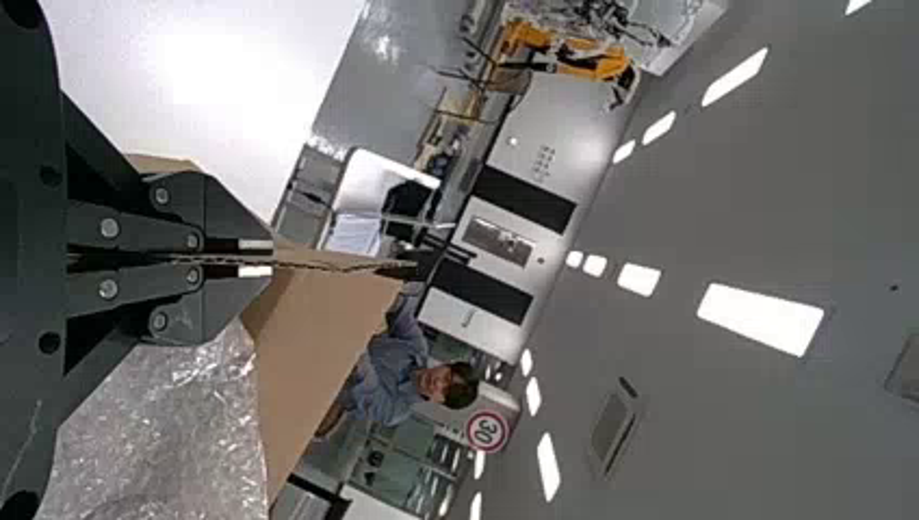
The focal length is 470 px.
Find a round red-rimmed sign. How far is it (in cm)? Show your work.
Pixel: (486, 427)
Opposite edges: (467, 432), (508, 432)
Span in the image = 508 - 467 = 41 px
Actual span ~ 42.7 cm
Depth = focal length * actual span / span in the image = 470 * 42.7 / 41 = 489.5 cm
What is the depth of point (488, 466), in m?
8.741
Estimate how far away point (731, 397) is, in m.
2.756
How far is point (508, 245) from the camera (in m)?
10.618
